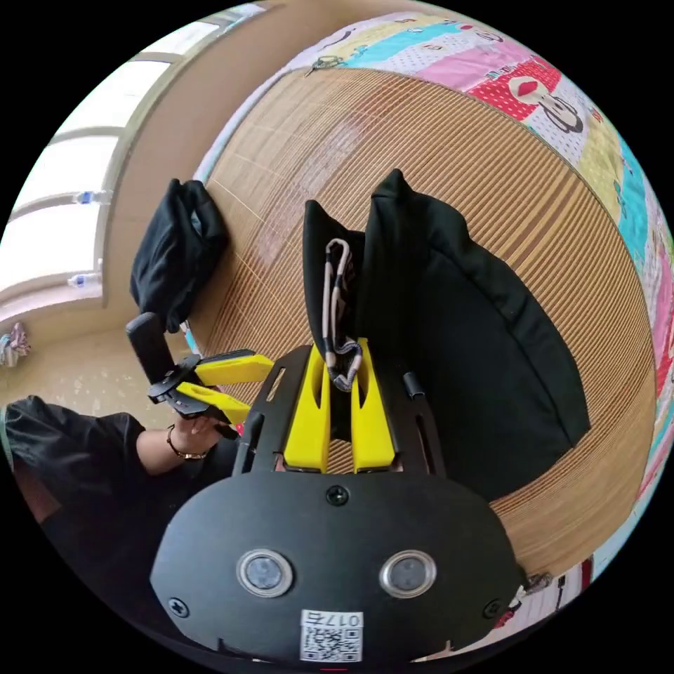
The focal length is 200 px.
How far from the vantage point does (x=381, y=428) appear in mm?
69

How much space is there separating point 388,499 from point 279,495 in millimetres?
30

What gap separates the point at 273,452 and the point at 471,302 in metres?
0.205

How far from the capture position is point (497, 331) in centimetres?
16.0

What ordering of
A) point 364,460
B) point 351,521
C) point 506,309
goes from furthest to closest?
point 506,309, point 364,460, point 351,521

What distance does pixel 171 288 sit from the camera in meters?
0.276

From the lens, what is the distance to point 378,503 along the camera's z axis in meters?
0.042

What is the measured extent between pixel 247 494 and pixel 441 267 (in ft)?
0.730

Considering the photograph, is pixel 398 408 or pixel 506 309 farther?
pixel 506 309

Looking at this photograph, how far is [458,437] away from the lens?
0.621ft

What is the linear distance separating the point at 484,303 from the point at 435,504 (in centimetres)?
19.0

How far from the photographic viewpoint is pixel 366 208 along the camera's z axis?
206mm

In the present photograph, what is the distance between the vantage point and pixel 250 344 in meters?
0.352

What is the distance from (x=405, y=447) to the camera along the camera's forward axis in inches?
2.42

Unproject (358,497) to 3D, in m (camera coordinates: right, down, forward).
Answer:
(0.005, 0.041, 0.044)

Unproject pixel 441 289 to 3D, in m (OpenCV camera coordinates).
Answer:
(0.105, -0.055, 0.180)

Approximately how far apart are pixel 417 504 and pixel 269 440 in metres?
0.052

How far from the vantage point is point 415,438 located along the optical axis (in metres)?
0.064

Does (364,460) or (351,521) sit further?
(364,460)

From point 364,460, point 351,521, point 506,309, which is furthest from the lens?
point 506,309

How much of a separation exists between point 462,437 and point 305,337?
0.797 feet

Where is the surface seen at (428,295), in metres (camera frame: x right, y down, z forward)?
(0.093, -0.050, 0.187)
